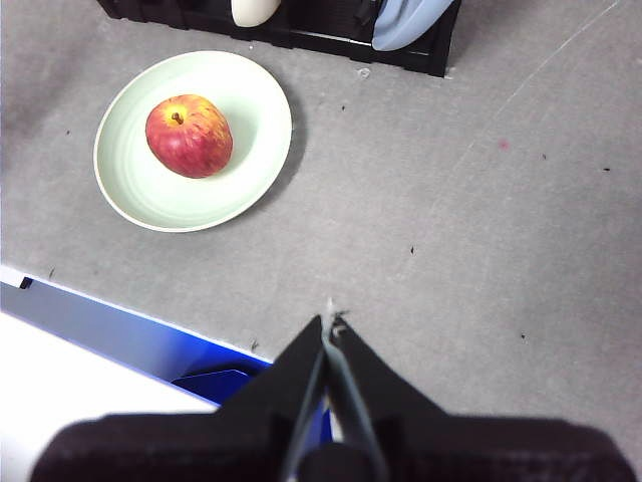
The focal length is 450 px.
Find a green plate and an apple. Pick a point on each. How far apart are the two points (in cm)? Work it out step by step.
Green plate: pixel (158, 200), depth ≈ 44.5 cm
Apple: pixel (188, 135), depth ≈ 39.0 cm
Gap in the image plane ≈ 6.9 cm
Depth gap = 44.5 - 39.0 = 5.5 cm
Straight-line distance = sqrt(gap in the image plane^2 + depth gap^2) = sqrt(6.9^2 + 5.5^2) = 8.8 cm
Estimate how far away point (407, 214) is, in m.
0.41
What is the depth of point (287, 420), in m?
0.07
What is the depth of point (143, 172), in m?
0.46
